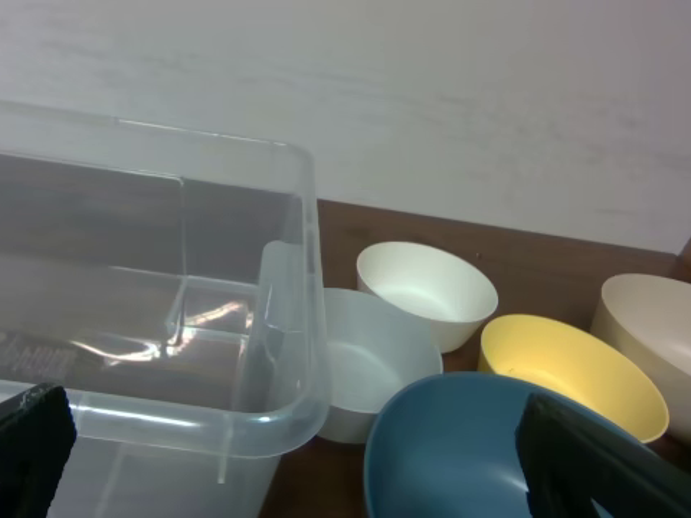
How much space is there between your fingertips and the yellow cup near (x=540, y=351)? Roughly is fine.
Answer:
35 cm.
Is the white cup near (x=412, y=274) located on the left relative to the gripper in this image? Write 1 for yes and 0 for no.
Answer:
0
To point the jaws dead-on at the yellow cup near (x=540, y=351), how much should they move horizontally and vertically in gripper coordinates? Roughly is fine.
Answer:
Right 20 cm, down 15 cm.
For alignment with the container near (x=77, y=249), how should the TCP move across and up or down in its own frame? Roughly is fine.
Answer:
Left 18 cm, down 8 cm.
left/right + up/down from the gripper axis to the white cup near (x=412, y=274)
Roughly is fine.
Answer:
Right 12 cm, down 13 cm.
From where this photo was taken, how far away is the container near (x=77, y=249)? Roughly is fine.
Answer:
39 cm.
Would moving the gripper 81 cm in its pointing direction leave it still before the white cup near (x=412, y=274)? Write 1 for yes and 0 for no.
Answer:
0
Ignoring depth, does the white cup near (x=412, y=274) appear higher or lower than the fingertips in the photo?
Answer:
Higher.
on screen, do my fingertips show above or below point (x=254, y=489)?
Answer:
Above.
